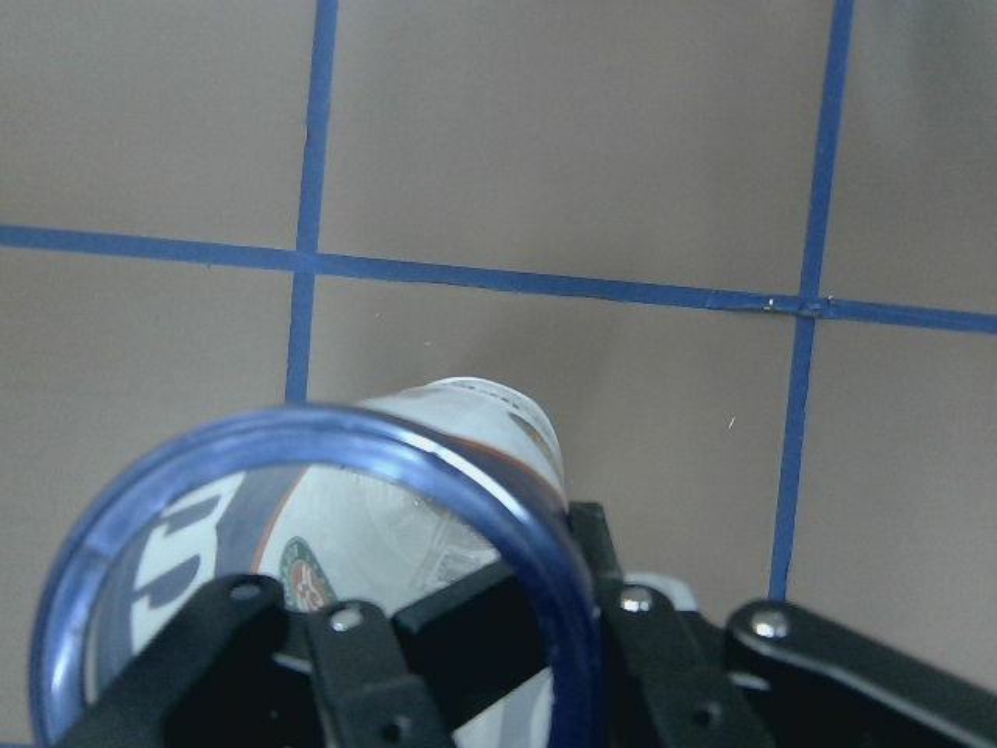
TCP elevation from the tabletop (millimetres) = 190
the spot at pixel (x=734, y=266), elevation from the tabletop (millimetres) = 0
